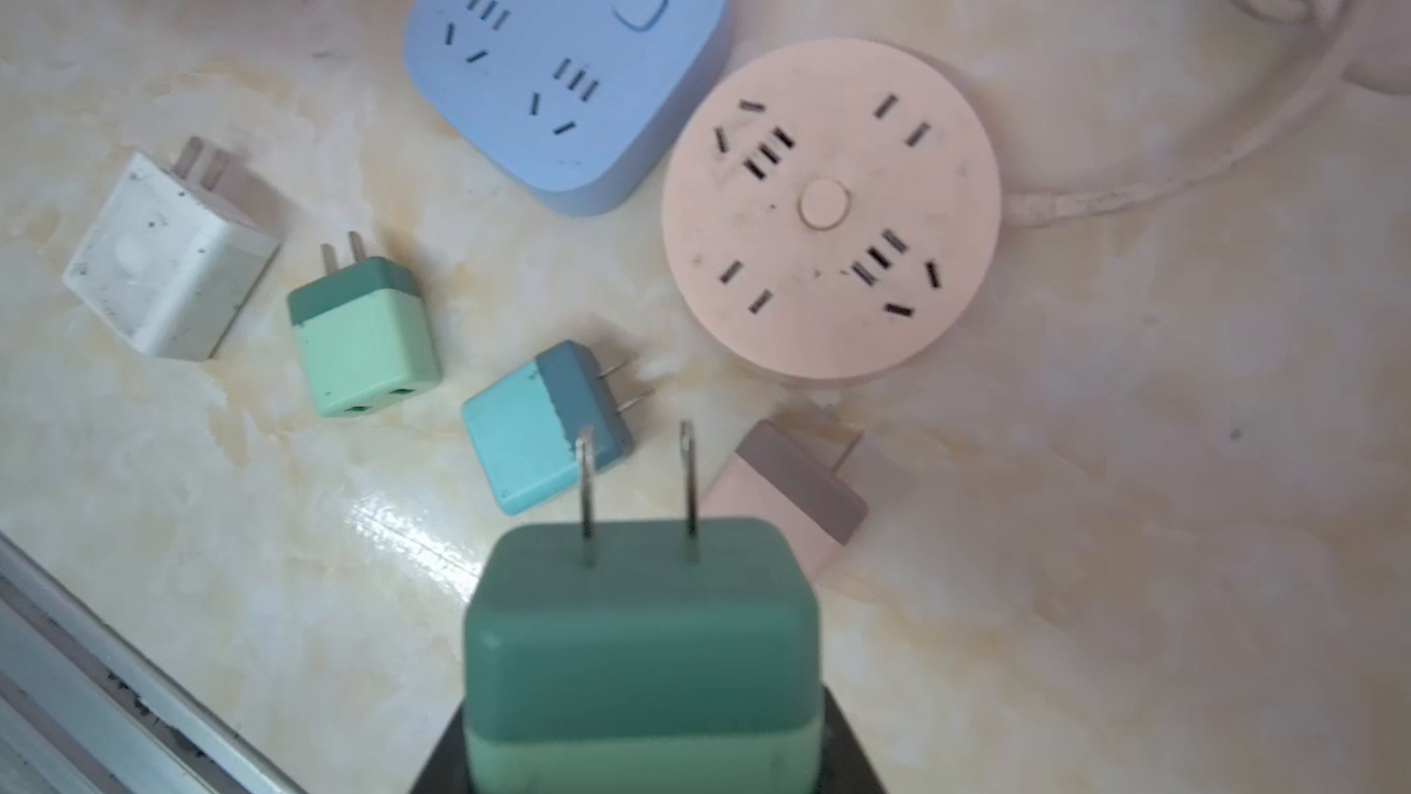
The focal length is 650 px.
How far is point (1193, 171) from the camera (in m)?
0.188
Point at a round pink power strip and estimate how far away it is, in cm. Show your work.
Pixel: (834, 169)
Edge pixels: (679, 286), (985, 133)
Apparent span = √((985 - 679)² + (286 - 133)²) = 342 px
Actual span ≈ 9.9 cm
Distance = focal length · actual span / apparent span = 650 · 9.9 / 342 = 18.8 cm
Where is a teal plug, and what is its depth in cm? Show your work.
Pixel: (643, 705)
Edge pixels: (465, 679), (820, 679)
Apparent span = 820 - 465 = 355 px
Actual span ≈ 3.9 cm
Distance = focal length · actual span / apparent span = 650 · 3.9 / 355 = 7.1 cm
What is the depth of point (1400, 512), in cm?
18.5
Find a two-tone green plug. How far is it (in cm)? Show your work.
Pixel: (355, 313)
Edge pixels: (296, 343), (422, 301)
Apparent span = √((422 - 296)² + (343 - 301)²) = 133 px
Actual span ≈ 4.5 cm
Distance = focal length · actual span / apparent span = 650 · 4.5 / 133 = 22.0 cm
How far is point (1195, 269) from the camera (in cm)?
20.1
